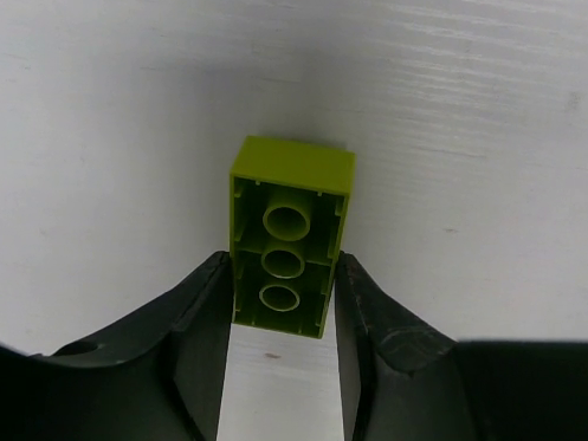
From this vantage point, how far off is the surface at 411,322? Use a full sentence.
The z-distance from the camera to the surface at 411,322 is 9.0cm.
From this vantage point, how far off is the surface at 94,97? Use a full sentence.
The z-distance from the camera to the surface at 94,97 is 13.3cm.
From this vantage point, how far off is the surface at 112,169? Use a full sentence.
The z-distance from the camera to the surface at 112,169 is 14.9cm.
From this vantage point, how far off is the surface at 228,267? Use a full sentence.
The z-distance from the camera to the surface at 228,267 is 13.5cm.
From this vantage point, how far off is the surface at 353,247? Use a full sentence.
The z-distance from the camera to the surface at 353,247 is 16.0cm.
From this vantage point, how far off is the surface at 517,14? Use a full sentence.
The z-distance from the camera to the surface at 517,14 is 10.6cm.
